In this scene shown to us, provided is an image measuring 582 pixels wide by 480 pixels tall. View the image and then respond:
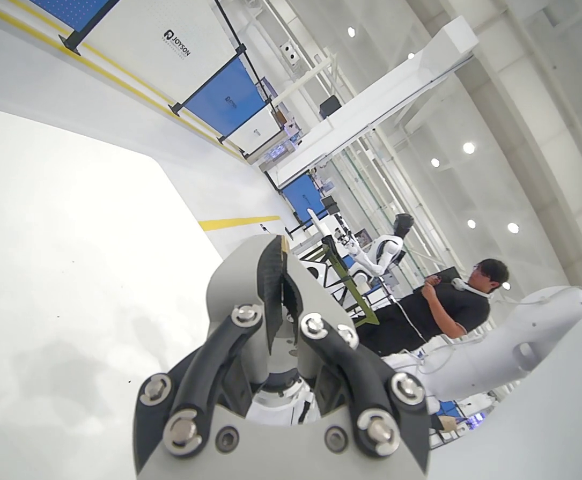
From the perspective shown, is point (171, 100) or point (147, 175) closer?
point (147, 175)

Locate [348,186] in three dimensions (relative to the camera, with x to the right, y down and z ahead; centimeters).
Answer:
(161.6, -147.8, 728.8)

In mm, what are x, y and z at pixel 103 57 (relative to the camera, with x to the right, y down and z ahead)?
(-1649, -1610, 2221)

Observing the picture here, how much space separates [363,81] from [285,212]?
400.4cm

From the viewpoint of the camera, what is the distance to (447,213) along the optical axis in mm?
7062

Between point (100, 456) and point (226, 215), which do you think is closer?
point (100, 456)

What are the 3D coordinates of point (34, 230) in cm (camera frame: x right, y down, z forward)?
(-32.7, -1.4, 30.9)

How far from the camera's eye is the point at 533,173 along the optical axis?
5.55m

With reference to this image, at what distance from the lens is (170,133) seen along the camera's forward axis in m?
2.72

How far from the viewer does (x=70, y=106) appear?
5.012 feet

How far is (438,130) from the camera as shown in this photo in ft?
21.02

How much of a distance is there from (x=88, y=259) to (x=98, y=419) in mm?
214

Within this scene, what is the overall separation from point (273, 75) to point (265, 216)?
412.4 centimetres

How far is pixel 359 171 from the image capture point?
7.26 metres

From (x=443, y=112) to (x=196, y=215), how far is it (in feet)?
22.31

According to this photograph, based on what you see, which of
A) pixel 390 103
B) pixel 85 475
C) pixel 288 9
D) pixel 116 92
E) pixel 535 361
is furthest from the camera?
pixel 288 9

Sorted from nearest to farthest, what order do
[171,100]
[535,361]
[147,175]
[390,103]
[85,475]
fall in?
[85,475] < [535,361] < [147,175] < [171,100] < [390,103]

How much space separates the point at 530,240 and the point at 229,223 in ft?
25.05

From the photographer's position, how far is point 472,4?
4.89 metres

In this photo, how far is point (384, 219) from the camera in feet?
23.75

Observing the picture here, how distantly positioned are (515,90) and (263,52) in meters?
5.39

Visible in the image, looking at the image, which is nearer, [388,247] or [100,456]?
[100,456]

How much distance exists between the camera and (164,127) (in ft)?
8.82
